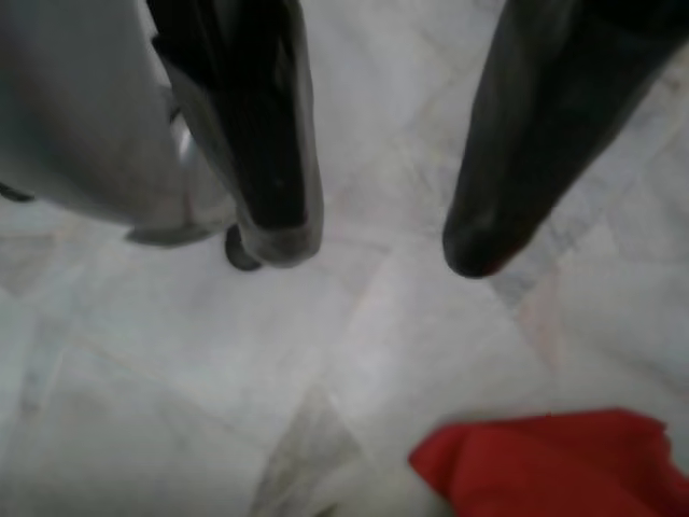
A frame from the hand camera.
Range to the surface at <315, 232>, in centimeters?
8.8 centimeters.
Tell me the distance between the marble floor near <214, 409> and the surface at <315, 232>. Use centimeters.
58.3 centimeters.
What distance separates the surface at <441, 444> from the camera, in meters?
0.597 meters.
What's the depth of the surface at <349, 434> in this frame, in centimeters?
61.7 centimeters.
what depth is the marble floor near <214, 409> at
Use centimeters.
60.0 centimeters.
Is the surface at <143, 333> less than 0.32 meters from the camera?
No.
